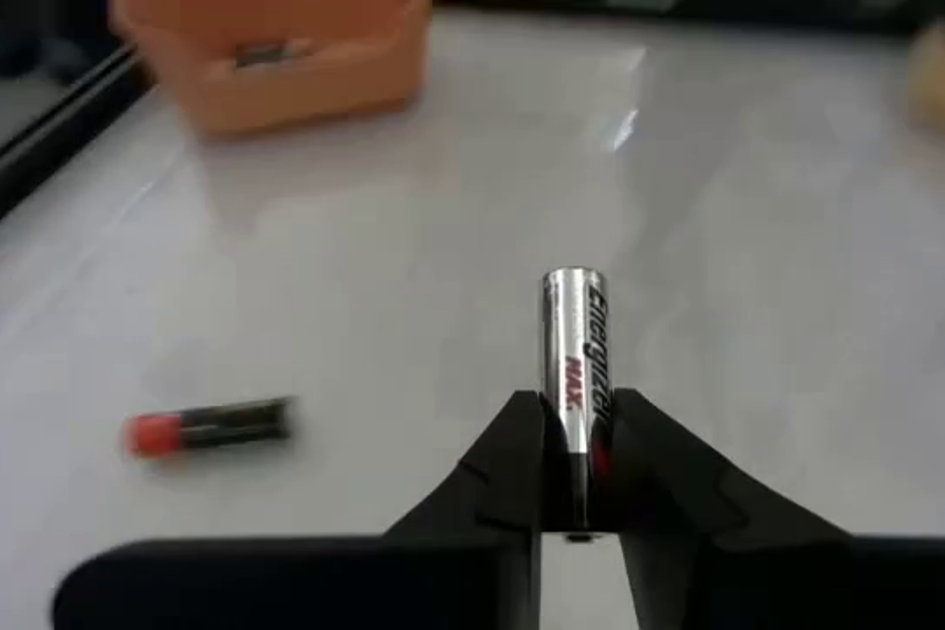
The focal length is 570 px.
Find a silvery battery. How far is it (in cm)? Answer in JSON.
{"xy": [576, 391], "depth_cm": 9.7}
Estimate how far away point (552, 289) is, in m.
0.110
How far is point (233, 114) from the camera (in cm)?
29.3
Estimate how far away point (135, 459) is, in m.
0.185
